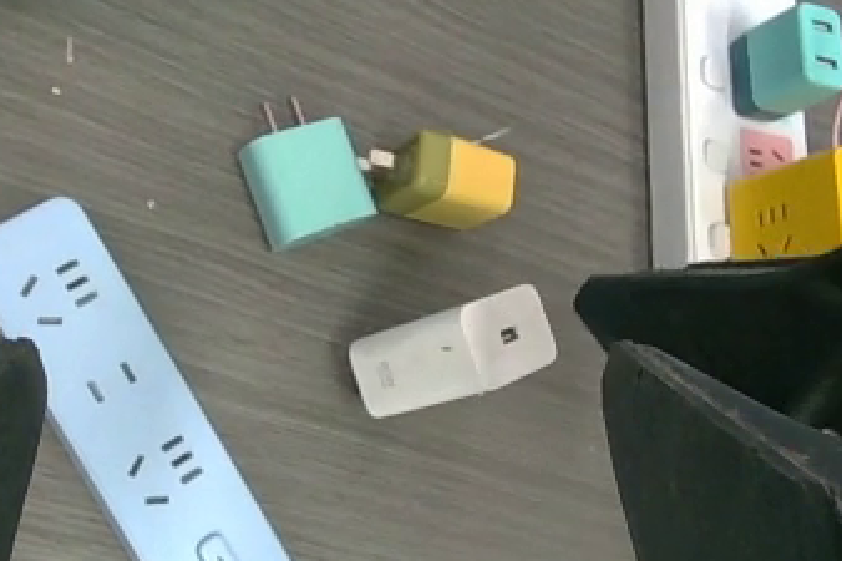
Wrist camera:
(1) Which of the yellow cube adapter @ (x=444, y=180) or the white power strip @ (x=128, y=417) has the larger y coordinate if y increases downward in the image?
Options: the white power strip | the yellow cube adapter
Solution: the white power strip
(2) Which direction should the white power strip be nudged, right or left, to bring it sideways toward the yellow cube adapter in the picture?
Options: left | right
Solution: right
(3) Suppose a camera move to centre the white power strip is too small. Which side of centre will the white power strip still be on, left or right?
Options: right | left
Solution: left
